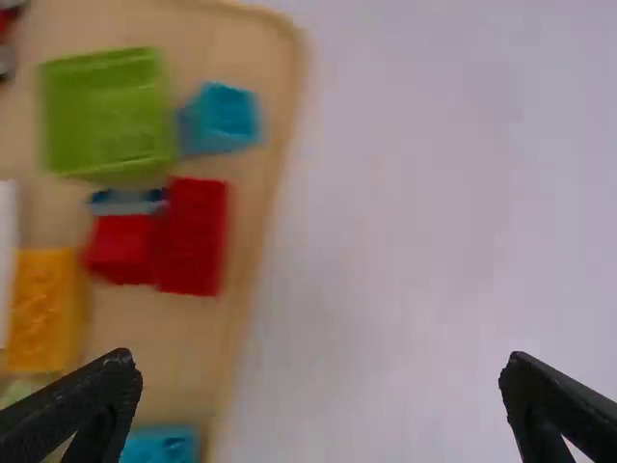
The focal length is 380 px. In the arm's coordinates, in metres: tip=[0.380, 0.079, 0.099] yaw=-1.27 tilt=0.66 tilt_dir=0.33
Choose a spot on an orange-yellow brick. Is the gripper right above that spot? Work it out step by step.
Orange-yellow brick: pixel (43, 309)
Spot straight below the gripper: (324, 337)
Offset right in the picture ≈ -0.153 m
Offset up in the picture ≈ 0.017 m
Picture right, in the arm's axes = (cos(yaw), sin(yaw)) = (cos(-1.27), sin(-1.27)) = (0.296, -0.955)
Picture up, in the arm's axes = (-sin(yaw), cos(yaw)) = (0.955, 0.296)
Move = offset right * picture right + offset up * picture up = -0.153 * (0.296, -0.955) + 0.017 * (0.955, 0.296) = (-0.029, 0.151) m
Target = tip + move = (0.380, 0.079) + (-0.029, 0.151) = (0.351, 0.230) m
Length of the move = sqrt((-0.029)^2 + 0.151^2) = 0.154 m
Lined up (within 0.02 m)? 0.154 >= 0.02, so no
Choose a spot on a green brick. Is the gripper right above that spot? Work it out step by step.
Green brick: pixel (107, 110)
Spot straight below the gripper: (324, 337)
Offset right in the picture ≈ -0.124 m
Offset up in the picture ≈ 0.130 m
Picture right, in the arm's axes = (cos(yaw), sin(yaw)) = (cos(-1.27), sin(-1.27)) = (0.296, -0.955)
Picture up, in the arm's axes = (-sin(yaw), cos(yaw)) = (0.955, 0.296)
Move = offset right * picture right + offset up * picture up = -0.124 * (0.296, -0.955) + 0.130 * (0.955, 0.296) = (0.087, 0.157) m
Target = tip + move = (0.380, 0.079) + (0.087, 0.157) = (0.467, 0.236) m
Length of the move = sqrt(0.087^2 + 0.157^2) = 0.179 m
Lined up (within 0.02 m)? 0.179 >= 0.02, so no
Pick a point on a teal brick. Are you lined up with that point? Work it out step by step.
Teal brick: pixel (220, 118)
Spot straight below the gripper: (324, 337)
Offset right in the picture ≈ -0.058 m
Offset up in the picture ≈ 0.124 m
Picture right, in the arm's axes = (cos(yaw), sin(yaw)) = (cos(-1.27), sin(-1.27)) = (0.296, -0.955)
Picture up, in the arm's axes = (-sin(yaw), cos(yaw)) = (0.955, 0.296)
Move = offset right * picture right + offset up * picture up = -0.058 * (0.296, -0.955) + 0.124 * (0.955, 0.296) = (0.101, 0.092) m
Target = tip + move = (0.380, 0.079) + (0.101, 0.092) = (0.481, 0.171) m
Length of the move = sqrt(0.101^2 + 0.092^2) = 0.137 m
Lined up (within 0.02 m)? 0.137 >= 0.02, so no
